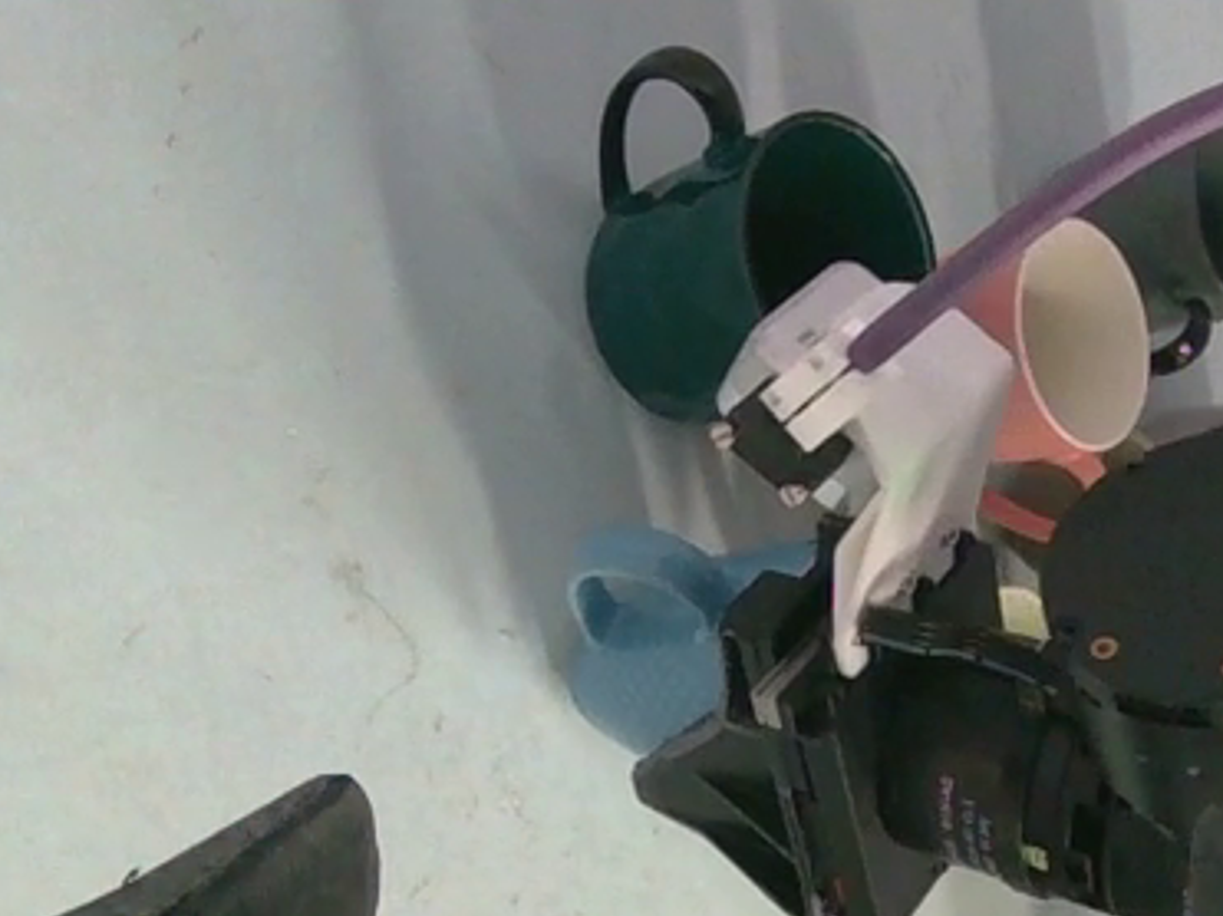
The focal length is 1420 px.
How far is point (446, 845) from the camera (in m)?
0.433
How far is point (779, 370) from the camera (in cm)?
28.2
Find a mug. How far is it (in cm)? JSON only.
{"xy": [789, 202], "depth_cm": 46.6}
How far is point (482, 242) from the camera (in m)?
0.447
